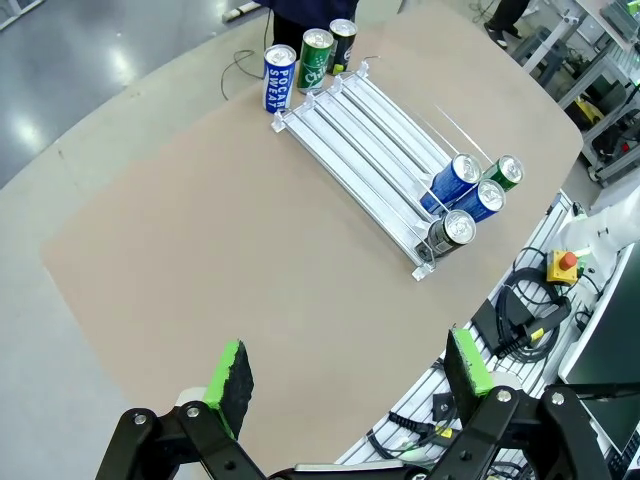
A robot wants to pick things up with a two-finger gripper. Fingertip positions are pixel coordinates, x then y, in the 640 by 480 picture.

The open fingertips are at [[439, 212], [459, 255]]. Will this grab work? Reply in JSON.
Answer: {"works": true}

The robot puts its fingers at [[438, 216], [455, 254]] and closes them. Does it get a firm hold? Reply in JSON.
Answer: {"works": true}

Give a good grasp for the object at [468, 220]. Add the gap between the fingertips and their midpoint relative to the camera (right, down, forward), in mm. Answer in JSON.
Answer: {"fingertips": [[442, 212], [459, 254]], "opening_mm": 69, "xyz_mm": [199, -17, 523]}

